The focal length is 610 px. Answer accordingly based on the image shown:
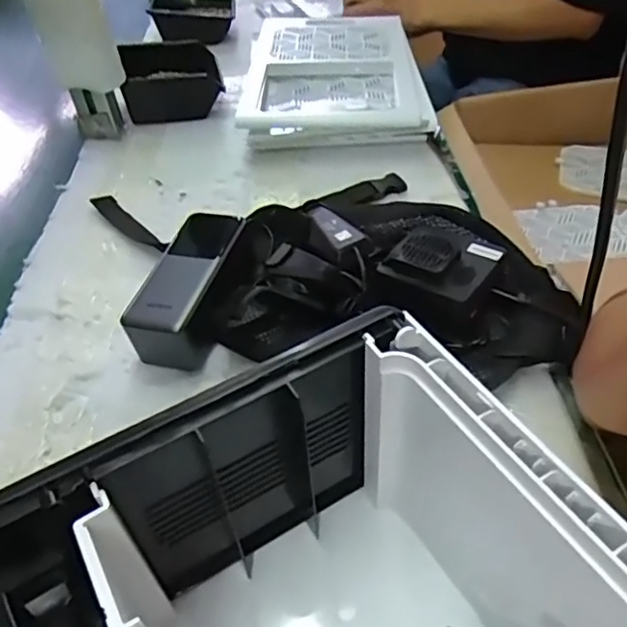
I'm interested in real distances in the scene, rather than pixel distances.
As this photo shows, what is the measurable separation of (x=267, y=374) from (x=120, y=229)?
0.41 meters

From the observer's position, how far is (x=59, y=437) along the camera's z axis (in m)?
0.42

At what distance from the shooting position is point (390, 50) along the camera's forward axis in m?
0.85

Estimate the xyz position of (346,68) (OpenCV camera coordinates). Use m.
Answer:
(0.045, -0.331, 0.819)

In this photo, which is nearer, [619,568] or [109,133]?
[619,568]

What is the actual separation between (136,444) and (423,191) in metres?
0.48

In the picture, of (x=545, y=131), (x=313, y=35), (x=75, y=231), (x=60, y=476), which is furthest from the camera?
(x=545, y=131)

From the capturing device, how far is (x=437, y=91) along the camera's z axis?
129.1 centimetres

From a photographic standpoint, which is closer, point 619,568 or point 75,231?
point 619,568

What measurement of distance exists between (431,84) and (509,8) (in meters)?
0.29

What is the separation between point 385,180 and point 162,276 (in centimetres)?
28.1

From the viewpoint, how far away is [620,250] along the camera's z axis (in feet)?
2.33

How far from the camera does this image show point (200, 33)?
1.09 metres

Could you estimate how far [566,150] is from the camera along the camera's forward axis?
37.31 inches

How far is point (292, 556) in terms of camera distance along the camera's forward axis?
33.8 centimetres

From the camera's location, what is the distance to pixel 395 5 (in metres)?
1.06

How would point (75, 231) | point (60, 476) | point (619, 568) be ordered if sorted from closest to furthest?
point (619, 568), point (60, 476), point (75, 231)

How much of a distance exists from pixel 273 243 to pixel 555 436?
287mm

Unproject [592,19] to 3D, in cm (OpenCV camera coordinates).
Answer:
(47.5, -49.9, 103.0)

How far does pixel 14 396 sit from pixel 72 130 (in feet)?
1.45

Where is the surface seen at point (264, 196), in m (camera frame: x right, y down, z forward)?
(-0.053, -0.126, 0.650)

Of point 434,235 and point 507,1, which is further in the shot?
point 507,1

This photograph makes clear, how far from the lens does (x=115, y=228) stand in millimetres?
605
